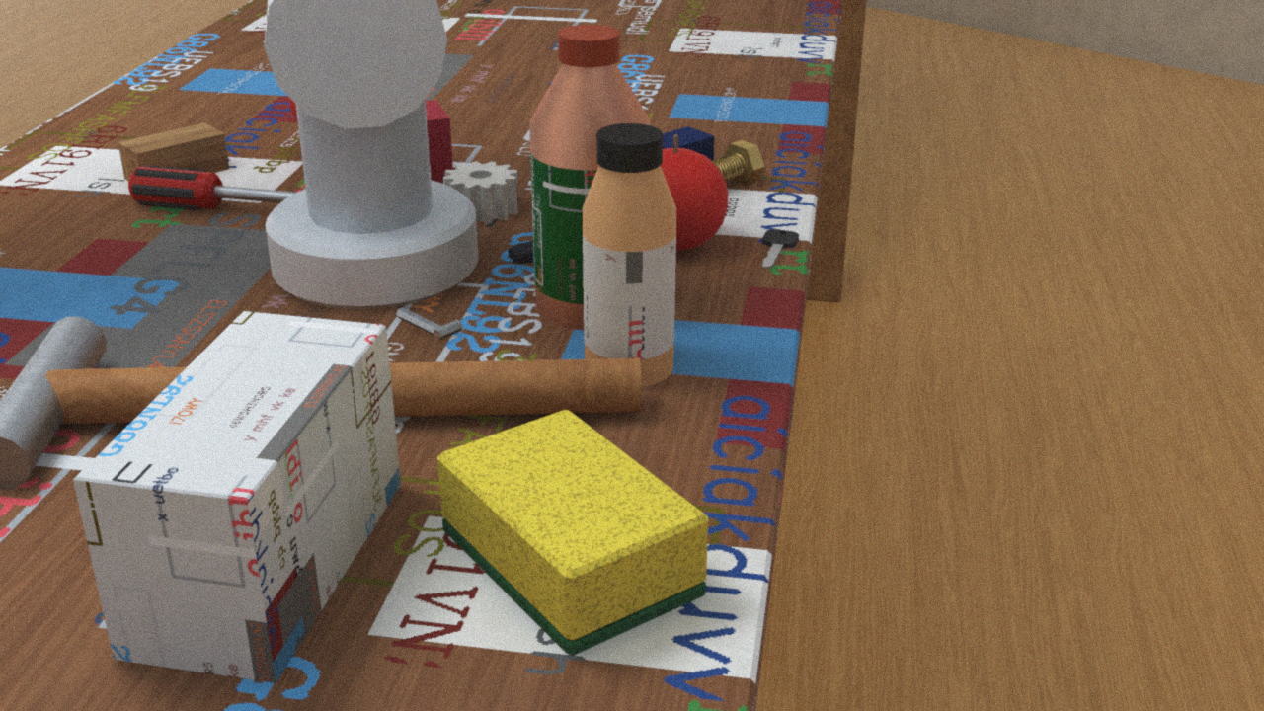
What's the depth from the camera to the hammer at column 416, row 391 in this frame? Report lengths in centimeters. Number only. 61.3
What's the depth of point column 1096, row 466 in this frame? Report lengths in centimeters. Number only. 203.1
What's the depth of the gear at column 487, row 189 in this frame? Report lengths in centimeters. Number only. 82.2
